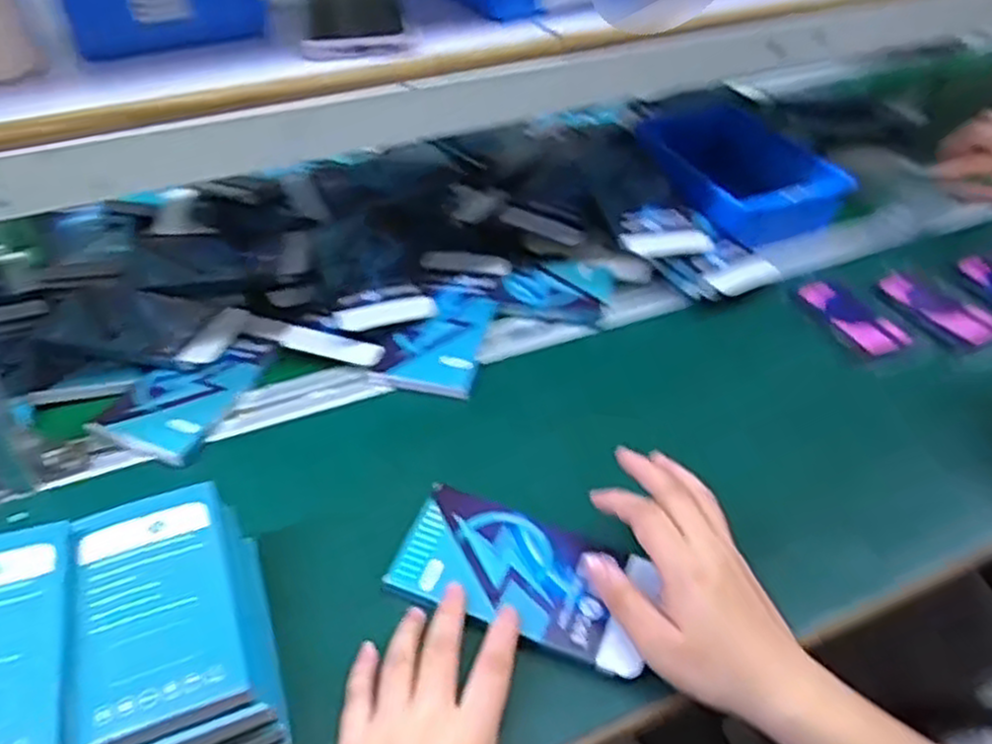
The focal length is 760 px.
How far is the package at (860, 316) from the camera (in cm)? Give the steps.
Opposite edges: (802, 285), (897, 351)
Actual size ≈ 9.8 cm
Apparent size = √((897 − 802)² + (351 − 285)²) = 116 px
Distance = focal length × actual size / apparent size = 760 × 9.8 / 116 = 64.2 cm
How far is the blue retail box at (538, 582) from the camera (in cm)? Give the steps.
Opposite edges: (389, 566), (645, 664)
Actual size ≈ 16.4 cm
Apparent size = √((645 − 389)² + (664 − 566)²) = 274 px
Distance = focal length × actual size / apparent size = 760 × 16.4 / 274 = 45.5 cm
